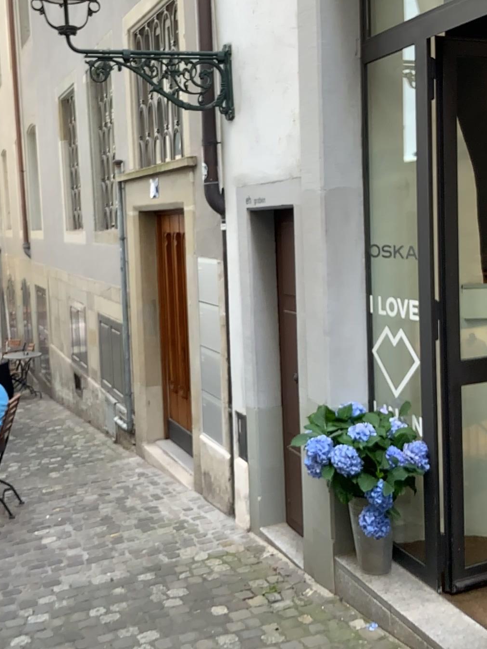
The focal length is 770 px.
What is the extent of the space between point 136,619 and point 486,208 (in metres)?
2.75

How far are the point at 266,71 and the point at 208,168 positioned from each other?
92 cm

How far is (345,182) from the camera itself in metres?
3.68

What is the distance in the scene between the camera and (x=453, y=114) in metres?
3.27

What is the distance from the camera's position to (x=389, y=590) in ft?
11.4

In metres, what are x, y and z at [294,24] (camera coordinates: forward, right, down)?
(3.65, 0.25, -1.44)

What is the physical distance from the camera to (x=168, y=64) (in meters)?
4.45

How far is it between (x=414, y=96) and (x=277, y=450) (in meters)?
2.30

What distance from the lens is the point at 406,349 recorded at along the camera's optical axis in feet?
12.6

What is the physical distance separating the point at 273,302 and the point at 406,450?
143cm

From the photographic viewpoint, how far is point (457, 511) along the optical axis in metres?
3.45

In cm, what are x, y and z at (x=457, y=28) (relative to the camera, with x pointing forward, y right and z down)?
(337, 94, -130)

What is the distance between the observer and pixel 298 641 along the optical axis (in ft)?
11.1

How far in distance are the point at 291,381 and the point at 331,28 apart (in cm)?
203

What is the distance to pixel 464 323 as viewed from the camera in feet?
13.0

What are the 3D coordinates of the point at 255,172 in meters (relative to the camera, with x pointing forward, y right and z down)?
(4.32, 0.07, -0.86)

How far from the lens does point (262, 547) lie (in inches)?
181

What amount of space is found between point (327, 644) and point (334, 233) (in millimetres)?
1792
